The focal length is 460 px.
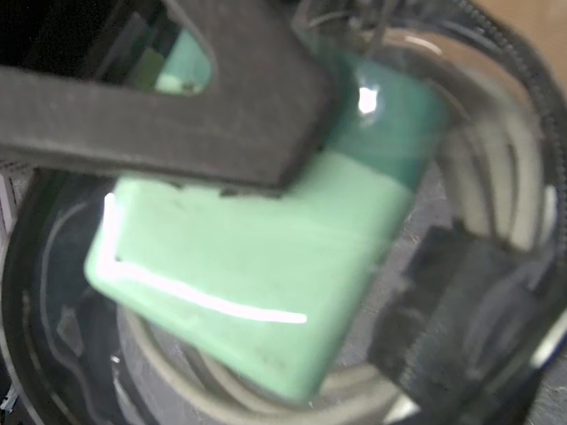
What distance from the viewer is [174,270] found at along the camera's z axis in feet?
0.205

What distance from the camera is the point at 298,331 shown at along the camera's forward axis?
0.201 feet

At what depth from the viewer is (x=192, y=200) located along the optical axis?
0.063 m

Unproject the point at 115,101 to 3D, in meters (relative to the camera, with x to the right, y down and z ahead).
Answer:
(-0.022, -0.013, 0.057)

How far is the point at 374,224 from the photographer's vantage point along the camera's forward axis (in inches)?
2.41

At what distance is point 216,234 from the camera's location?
6.3 cm

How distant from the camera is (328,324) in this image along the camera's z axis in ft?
0.201

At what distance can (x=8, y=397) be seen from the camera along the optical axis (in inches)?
15.21

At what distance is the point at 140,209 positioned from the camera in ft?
0.208

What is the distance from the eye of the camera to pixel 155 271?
0.063 metres
